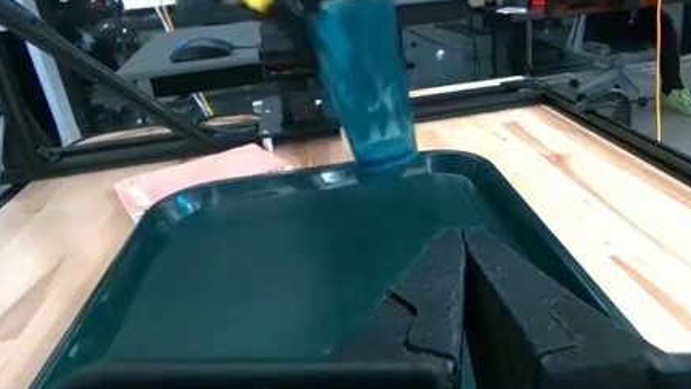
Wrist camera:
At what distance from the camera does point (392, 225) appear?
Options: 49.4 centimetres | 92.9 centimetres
49.4 centimetres
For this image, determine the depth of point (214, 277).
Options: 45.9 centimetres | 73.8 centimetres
45.9 centimetres
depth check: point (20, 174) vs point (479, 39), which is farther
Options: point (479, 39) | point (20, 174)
point (479, 39)
